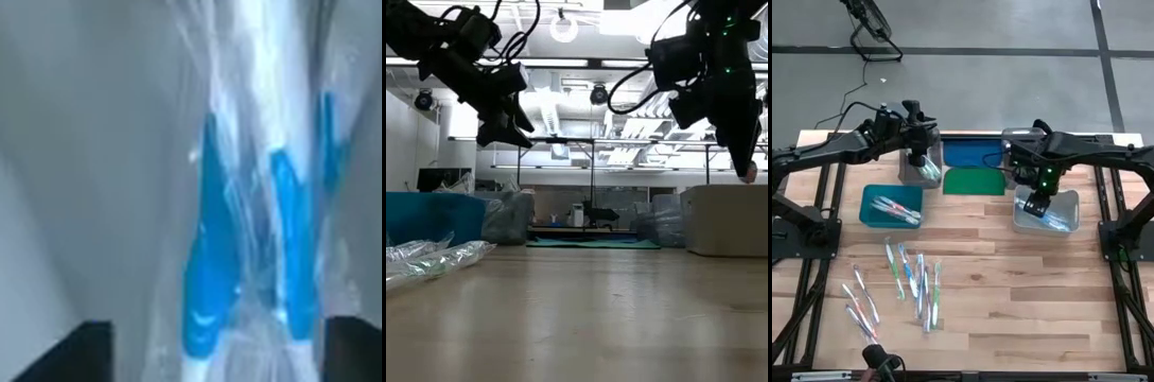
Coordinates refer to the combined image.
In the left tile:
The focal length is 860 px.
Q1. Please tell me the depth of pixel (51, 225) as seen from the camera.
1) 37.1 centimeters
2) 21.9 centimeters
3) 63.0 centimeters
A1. 2

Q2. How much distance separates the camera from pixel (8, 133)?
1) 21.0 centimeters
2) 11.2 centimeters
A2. 1

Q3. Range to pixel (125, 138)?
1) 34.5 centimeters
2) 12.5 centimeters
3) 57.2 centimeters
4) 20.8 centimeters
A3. 4

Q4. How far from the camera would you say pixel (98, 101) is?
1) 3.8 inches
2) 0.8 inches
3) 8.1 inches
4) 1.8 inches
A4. 3

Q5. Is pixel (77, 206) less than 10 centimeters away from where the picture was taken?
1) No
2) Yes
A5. 1

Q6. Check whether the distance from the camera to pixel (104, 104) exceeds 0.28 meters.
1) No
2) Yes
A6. 1

